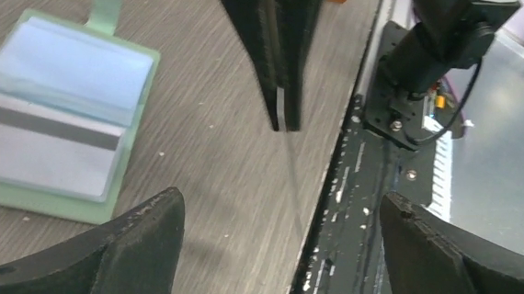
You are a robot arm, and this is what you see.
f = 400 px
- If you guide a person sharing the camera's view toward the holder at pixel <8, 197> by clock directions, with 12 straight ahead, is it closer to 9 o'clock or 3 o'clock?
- 9 o'clock
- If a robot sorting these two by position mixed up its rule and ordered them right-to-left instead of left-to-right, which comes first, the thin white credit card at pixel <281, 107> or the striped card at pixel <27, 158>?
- The thin white credit card
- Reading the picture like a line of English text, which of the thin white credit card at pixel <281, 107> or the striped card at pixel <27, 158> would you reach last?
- The thin white credit card
